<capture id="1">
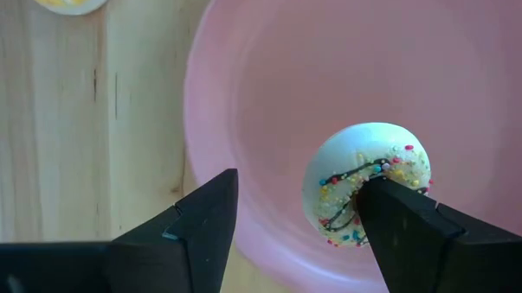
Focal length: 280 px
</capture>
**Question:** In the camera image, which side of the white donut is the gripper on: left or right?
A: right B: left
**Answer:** B

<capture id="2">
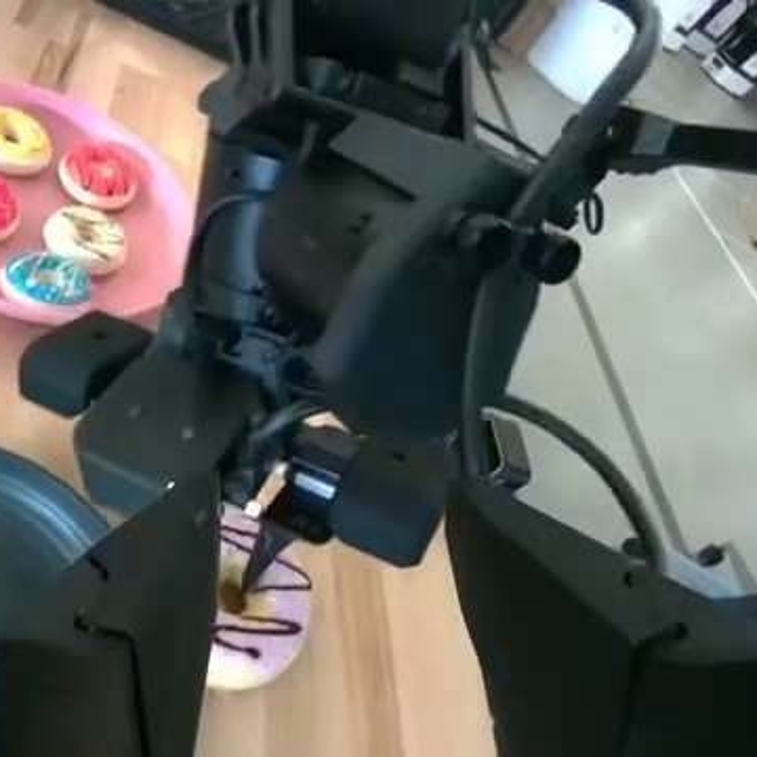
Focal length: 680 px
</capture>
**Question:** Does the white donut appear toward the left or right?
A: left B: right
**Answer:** A

